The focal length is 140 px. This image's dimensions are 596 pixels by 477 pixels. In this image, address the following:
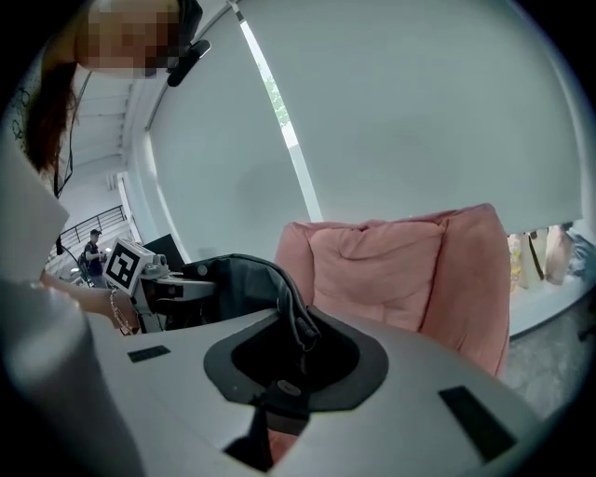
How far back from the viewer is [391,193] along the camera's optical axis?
46.6 cm

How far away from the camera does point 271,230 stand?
30.55 inches

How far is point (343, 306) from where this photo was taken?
405 millimetres

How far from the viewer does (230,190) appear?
0.786m

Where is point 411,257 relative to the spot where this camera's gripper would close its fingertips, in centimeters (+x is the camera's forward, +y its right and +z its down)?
(15.9, 26.0, -0.9)

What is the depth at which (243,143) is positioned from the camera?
62.7 centimetres

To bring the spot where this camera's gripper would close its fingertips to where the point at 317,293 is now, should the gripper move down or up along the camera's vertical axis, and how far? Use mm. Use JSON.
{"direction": "down", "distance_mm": 139}

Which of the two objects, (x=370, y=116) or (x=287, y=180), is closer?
(x=370, y=116)

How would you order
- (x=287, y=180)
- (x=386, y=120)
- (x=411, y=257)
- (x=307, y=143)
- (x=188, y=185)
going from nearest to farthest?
1. (x=411, y=257)
2. (x=386, y=120)
3. (x=307, y=143)
4. (x=287, y=180)
5. (x=188, y=185)

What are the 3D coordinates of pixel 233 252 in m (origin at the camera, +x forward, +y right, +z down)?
(1.019, -0.500, 0.108)

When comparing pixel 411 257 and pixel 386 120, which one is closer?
pixel 411 257

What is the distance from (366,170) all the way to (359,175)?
0.107ft

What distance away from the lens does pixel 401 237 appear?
0.930 feet

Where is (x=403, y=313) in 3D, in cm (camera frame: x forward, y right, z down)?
(27.4, 25.9, 18.6)

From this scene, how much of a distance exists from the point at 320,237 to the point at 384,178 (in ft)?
1.090

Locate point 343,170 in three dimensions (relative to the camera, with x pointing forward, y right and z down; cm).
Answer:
(50.9, 17.6, -26.8)

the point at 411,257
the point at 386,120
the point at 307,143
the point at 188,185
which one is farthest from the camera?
the point at 188,185

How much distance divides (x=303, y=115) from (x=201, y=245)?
4.461ft

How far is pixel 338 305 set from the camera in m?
0.414

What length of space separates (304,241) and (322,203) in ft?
0.689

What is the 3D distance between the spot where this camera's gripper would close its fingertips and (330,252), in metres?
0.321

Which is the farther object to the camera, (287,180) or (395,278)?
(287,180)

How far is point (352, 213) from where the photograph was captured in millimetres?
564

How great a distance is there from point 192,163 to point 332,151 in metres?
1.029

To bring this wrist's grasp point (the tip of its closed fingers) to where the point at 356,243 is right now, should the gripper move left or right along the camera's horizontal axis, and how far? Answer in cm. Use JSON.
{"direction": "right", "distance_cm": 16.2}

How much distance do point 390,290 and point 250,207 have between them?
75.0cm

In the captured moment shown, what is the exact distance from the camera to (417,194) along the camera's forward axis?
16.58 inches
